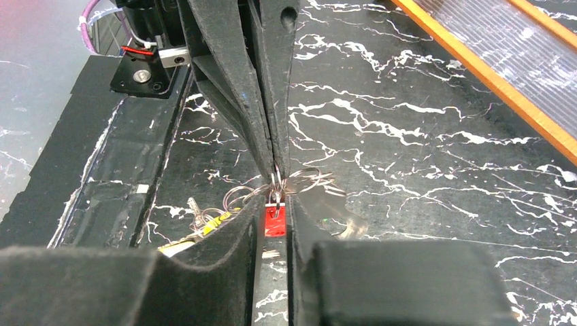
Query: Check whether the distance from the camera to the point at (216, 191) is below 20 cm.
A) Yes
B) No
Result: B)
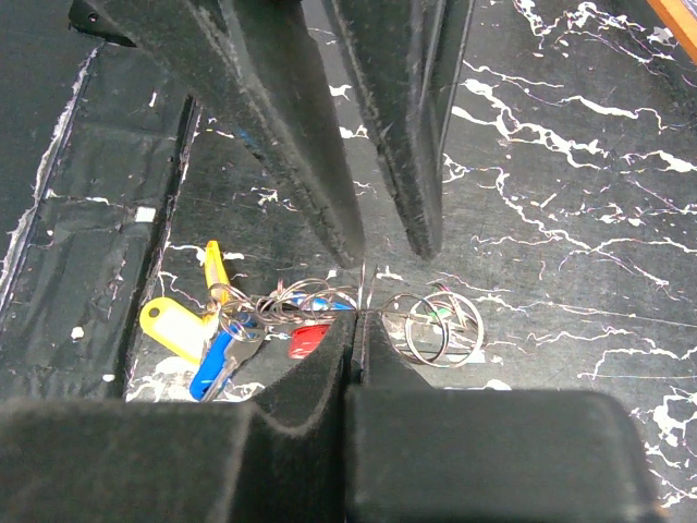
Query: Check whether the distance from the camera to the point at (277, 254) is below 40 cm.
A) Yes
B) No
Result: A)
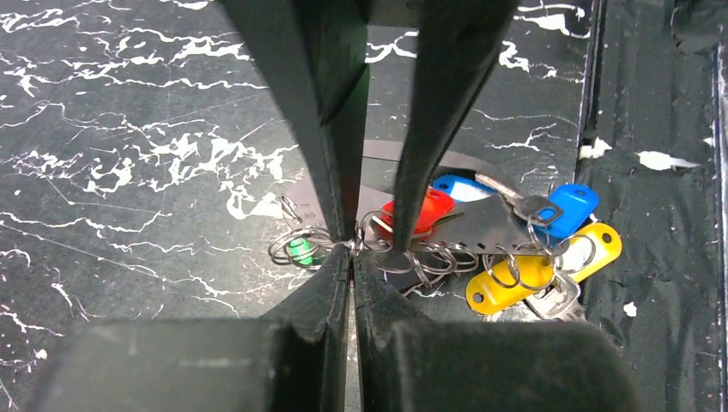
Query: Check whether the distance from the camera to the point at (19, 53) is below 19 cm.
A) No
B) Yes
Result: A)
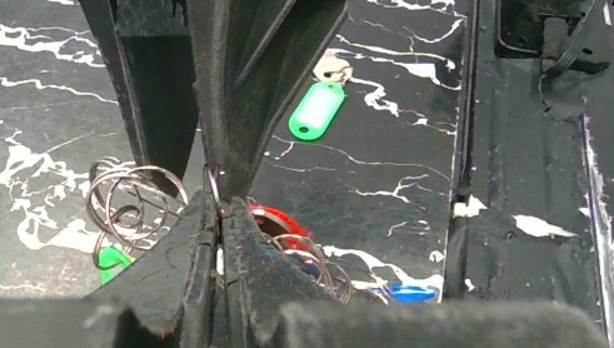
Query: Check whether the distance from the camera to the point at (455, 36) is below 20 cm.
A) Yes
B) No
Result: B)
